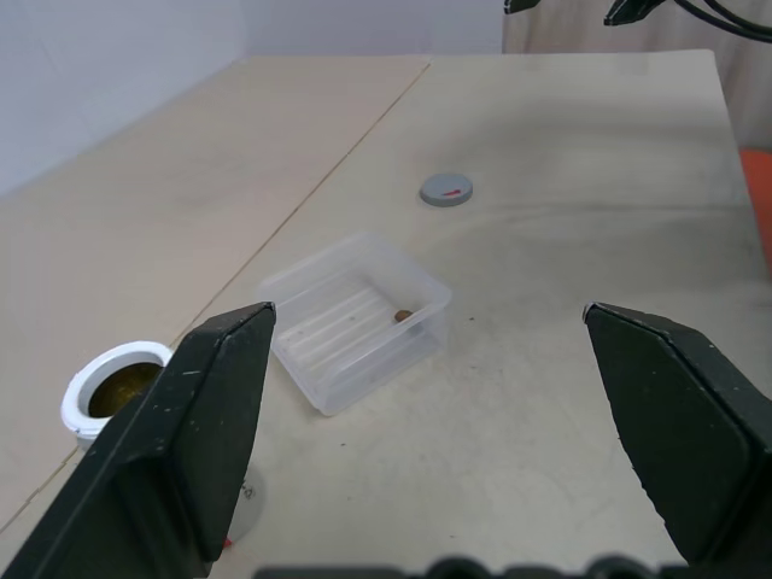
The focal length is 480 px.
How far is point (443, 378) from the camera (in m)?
0.273
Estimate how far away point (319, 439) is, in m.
0.253
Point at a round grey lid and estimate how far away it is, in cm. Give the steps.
Position in the image: (446, 189)
Endpoints: (420, 190), (472, 190)
Size in the image = 472 − 420 = 52 px
Physical size ≈ 4.5 cm
Distance = focal length × physical size ÷ size in the image = 480 × 4.5 ÷ 52 = 41.5 cm
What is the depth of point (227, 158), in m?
0.535
